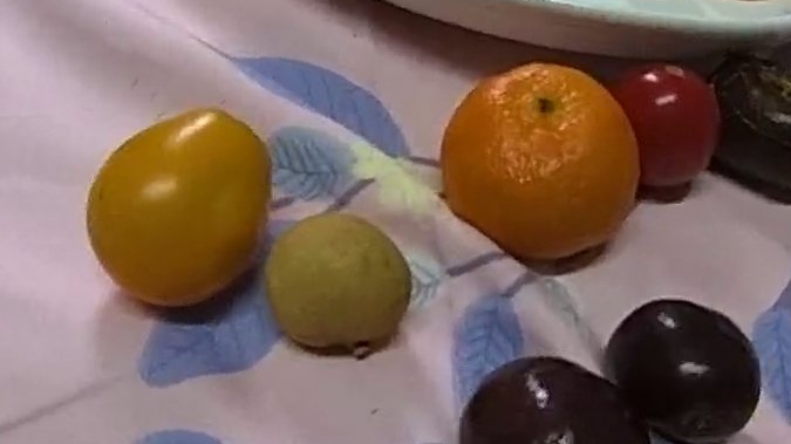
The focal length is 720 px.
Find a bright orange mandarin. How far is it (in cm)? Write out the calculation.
Pixel: (538, 157)
Endpoints: (462, 100), (623, 219)
Span in pixels = sqrt((623 - 462)**2 + (219 - 100)**2) = 200 px
Actual span ~ 4.4 cm
Distance from the camera = focal length * actual span / span in pixels = 720 * 4.4 / 200 = 15.8 cm
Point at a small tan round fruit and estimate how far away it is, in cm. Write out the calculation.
Pixel: (341, 279)
Endpoints: (264, 282), (414, 282)
Span in pixels = 414 - 264 = 150 px
Actual span ~ 3.0 cm
Distance from the camera = focal length * actual span / span in pixels = 720 * 3.0 / 150 = 14.4 cm
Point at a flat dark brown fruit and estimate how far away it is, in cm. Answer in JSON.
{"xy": [782, 124], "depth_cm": 17.0}
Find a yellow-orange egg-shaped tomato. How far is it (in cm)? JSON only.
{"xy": [177, 207], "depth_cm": 13.5}
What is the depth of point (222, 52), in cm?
20.1
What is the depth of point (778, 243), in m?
0.17
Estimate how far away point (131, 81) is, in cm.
19.2
